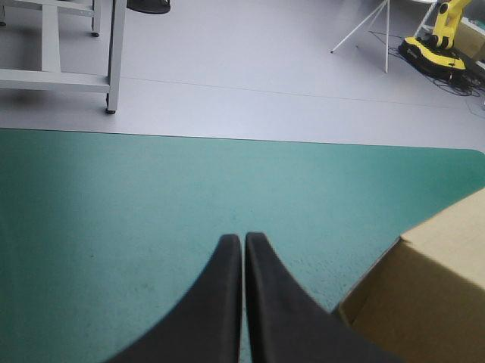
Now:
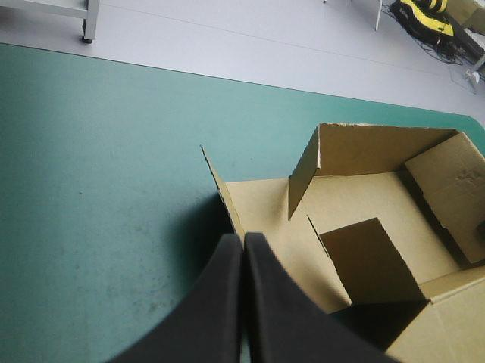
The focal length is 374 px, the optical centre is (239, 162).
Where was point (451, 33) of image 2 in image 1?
[462, 67]
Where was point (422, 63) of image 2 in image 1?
[437, 98]
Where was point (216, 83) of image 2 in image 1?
[217, 144]
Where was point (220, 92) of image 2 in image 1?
[221, 151]
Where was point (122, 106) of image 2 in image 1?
[131, 173]
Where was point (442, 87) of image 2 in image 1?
[460, 120]
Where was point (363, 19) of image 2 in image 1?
[371, 63]
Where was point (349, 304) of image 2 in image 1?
hidden
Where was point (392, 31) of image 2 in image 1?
[402, 71]
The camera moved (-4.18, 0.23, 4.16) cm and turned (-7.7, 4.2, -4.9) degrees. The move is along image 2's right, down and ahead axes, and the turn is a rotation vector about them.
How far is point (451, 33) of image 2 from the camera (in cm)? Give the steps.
Match in image 1: (462, 67)
Lens distortion: small
Corrected for the turn = (462, 67) rotated by (7.7, -4.2, 4.9) degrees = (444, 35)
Disparity in x = 444 − 451 = -7 px, too small to triangulate
Estimated depth ≈ 349.7 cm
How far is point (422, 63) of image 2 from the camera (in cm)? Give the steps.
Match in image 1: (437, 98)
Lens distortion: small
Corrected for the turn = (437, 98) rotated by (7.7, -4.2, 4.9) degrees = (415, 64)
Disparity in x = 415 − 422 = -7 px, too small to triangulate
Estimated depth ≈ 320.4 cm
